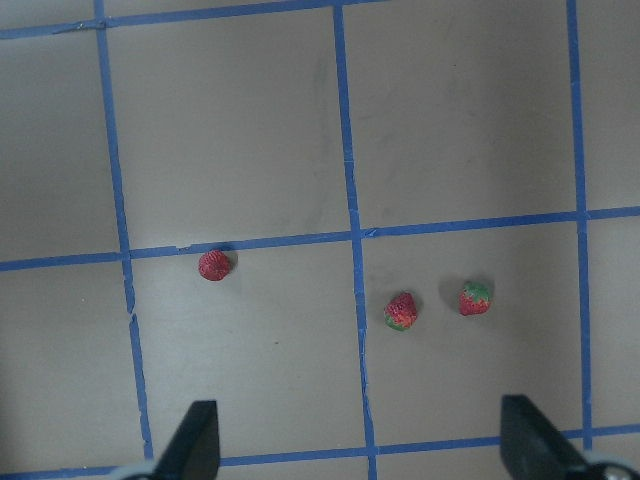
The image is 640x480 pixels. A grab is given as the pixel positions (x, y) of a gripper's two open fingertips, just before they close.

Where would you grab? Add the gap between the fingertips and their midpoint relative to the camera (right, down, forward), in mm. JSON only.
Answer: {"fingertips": [[202, 243], [229, 285]], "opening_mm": 52, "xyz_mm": [-109, 24, 483]}

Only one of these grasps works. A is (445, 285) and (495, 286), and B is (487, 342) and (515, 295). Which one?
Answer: A

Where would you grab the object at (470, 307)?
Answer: [[454, 320], [485, 275]]

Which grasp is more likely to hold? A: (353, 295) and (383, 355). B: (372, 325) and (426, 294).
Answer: B

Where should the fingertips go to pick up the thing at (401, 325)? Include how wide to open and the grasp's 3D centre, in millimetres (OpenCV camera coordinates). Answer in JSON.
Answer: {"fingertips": [[376, 325], [422, 294]], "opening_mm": 58, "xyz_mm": [82, 72, 487]}

